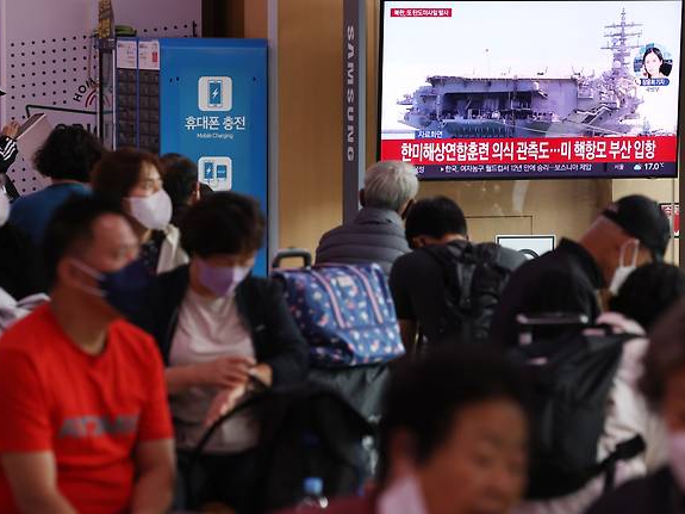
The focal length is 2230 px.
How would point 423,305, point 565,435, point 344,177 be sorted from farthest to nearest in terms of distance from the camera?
point 344,177 → point 423,305 → point 565,435

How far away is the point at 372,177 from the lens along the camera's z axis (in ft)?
32.3

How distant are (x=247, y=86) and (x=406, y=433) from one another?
35.5 feet

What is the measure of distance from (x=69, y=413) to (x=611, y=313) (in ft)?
5.77

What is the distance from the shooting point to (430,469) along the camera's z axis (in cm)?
335

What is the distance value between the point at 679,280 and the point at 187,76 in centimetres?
851

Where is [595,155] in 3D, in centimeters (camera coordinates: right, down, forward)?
(154, -62, 1357)

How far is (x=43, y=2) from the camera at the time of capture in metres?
15.8

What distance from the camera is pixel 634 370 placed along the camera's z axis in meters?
5.18

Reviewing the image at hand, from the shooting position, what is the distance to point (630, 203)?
22.7ft

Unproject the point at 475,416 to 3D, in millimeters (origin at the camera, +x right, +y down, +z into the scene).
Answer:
(201, 240, 3355)

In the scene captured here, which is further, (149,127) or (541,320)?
(149,127)

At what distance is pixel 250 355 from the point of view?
622 cm

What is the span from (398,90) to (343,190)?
72cm

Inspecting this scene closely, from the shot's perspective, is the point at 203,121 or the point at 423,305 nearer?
the point at 423,305

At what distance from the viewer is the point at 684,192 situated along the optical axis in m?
12.9

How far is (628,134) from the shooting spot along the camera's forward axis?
1350 cm

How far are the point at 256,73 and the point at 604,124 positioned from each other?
7.36ft

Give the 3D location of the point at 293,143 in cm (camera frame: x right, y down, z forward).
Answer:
(-31, -71, 1409)

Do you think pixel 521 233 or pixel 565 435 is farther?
pixel 521 233

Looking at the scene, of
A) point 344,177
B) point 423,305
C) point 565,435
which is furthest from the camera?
point 344,177

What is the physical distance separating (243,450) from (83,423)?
3.14ft

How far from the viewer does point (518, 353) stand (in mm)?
5478
